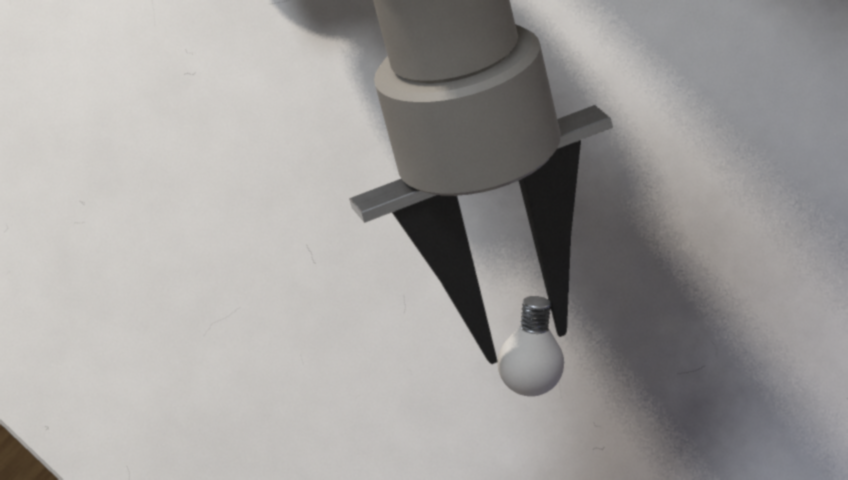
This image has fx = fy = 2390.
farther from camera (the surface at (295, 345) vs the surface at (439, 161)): surface at (295, 345)
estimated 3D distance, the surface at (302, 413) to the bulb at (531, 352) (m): 0.26
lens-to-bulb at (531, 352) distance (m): 1.13
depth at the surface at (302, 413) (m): 1.36
